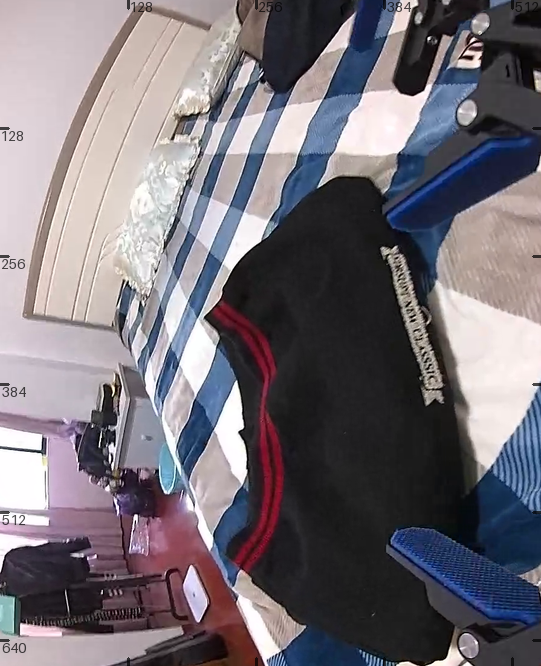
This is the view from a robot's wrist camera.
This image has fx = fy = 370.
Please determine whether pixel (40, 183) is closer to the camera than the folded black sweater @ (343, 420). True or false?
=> false
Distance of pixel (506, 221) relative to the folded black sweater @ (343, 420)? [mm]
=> 267 millimetres
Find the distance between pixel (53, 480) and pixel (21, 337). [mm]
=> 2419 millimetres
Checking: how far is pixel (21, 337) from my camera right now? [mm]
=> 1753 millimetres
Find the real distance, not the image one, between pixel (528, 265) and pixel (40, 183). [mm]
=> 2011 millimetres
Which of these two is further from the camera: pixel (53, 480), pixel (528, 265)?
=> pixel (53, 480)
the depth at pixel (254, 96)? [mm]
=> 1057 millimetres
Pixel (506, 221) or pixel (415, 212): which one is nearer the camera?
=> pixel (415, 212)
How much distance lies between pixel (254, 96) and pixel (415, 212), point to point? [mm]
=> 1219 millimetres
